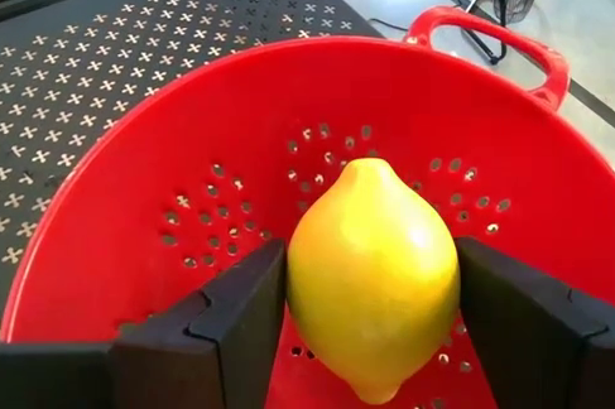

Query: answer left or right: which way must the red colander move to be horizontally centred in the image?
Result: right
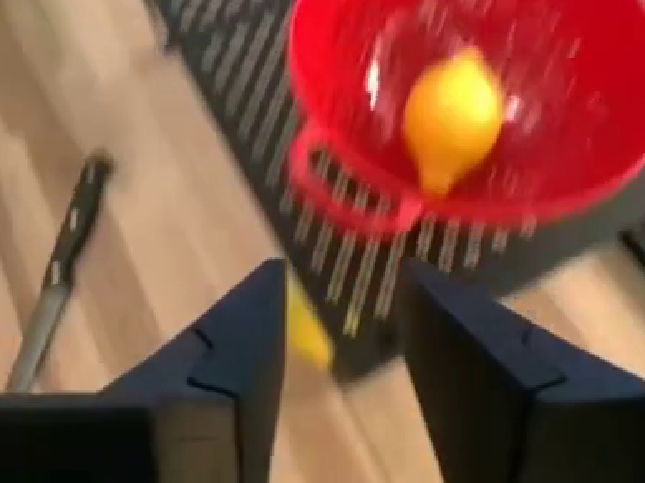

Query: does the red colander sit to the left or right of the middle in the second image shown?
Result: right
